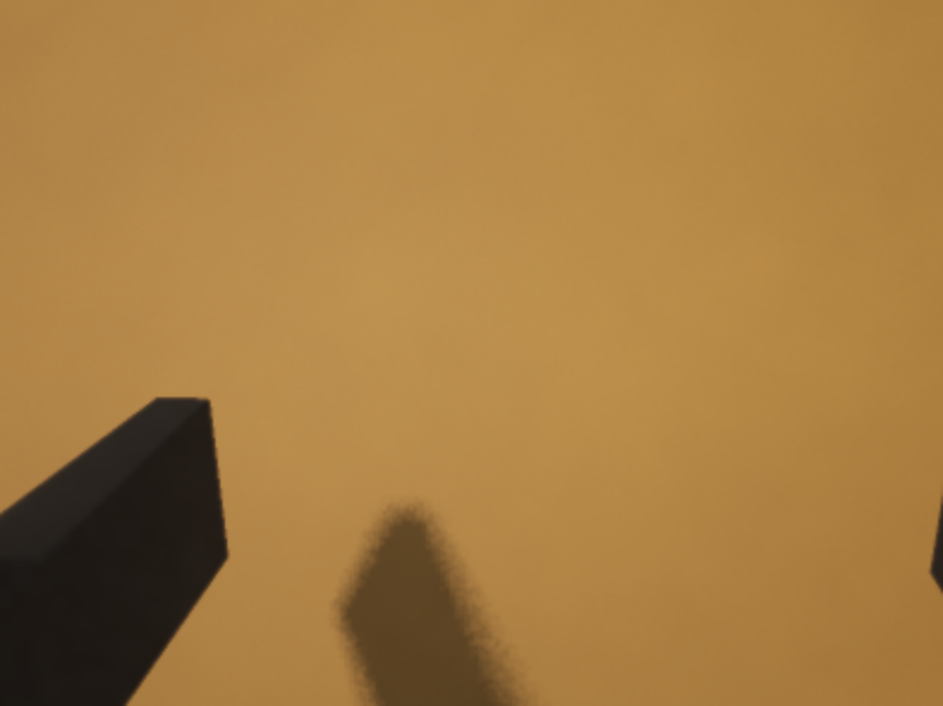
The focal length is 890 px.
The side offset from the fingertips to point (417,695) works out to 1.0 in to the left.
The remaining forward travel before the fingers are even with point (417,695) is 0.3 in.
